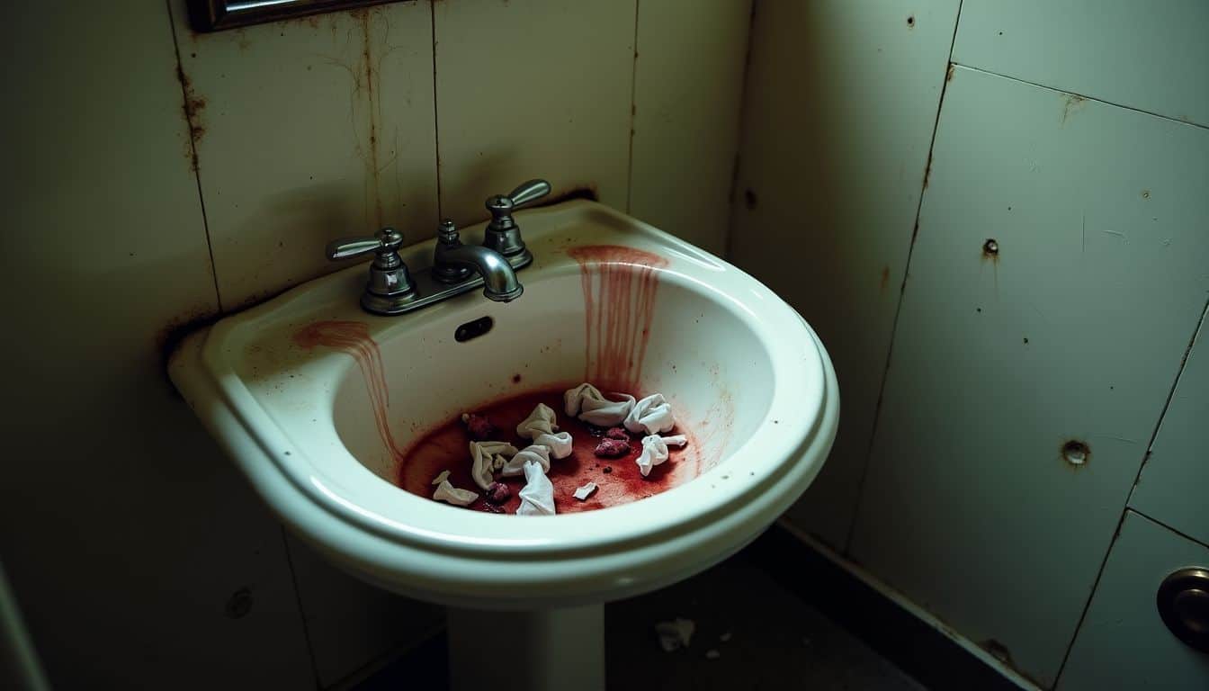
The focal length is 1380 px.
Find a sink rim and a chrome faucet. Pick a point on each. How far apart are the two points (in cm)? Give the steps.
Sink rim: at (534, 530), depth: about 104.9 cm
Chrome faucet: at (447, 260), depth: about 133.5 cm
Offset in the image plane: about 24.3 cm
Depth offset = 133.5 - 104.9 = 28.6 cm
Distance = sqrt(offset in the image plane^2 + depth offset^2) = sqrt(24.3^2 + 28.6^2) = 37.5 cm
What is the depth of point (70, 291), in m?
1.184
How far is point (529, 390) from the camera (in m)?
1.426
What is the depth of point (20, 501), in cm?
123.1
